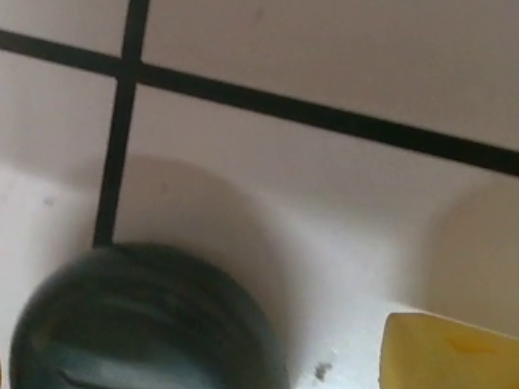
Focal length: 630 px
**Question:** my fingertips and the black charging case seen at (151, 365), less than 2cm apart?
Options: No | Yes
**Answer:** Yes

